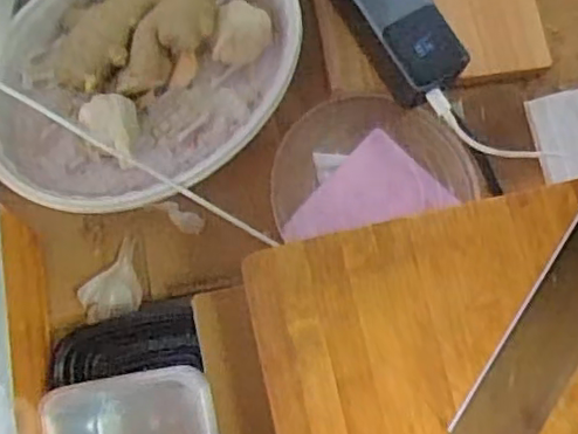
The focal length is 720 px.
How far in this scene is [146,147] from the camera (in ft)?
1.883

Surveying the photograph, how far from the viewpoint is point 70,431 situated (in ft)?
1.754

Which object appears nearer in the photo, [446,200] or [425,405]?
[425,405]

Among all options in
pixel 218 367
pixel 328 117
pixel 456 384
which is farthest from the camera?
pixel 328 117

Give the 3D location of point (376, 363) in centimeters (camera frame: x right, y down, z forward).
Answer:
(5.0, 8.3, 41.6)

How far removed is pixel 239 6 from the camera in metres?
0.568

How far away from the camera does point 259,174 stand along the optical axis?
0.597m

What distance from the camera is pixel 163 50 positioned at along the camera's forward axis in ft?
1.814

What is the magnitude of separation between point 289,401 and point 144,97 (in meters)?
0.283

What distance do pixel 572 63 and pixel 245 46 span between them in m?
0.289

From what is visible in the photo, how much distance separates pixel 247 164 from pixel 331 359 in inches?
8.85

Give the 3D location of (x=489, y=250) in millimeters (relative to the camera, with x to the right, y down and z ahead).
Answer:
(117, 20, 424)

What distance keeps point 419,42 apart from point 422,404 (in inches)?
10.86

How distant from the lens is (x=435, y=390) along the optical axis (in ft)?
1.355

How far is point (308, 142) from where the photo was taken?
1.930 ft

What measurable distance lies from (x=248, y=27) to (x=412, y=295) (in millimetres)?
263

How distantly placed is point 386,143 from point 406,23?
98 mm

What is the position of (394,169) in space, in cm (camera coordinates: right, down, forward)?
(8.7, -3.9, 59.0)

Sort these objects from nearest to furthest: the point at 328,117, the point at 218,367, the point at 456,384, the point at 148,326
the point at 456,384 < the point at 218,367 < the point at 148,326 < the point at 328,117

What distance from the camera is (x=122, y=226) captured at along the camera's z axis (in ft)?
1.913

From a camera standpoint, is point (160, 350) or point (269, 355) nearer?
point (269, 355)

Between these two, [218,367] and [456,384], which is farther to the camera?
[218,367]

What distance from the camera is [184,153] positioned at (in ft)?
1.895
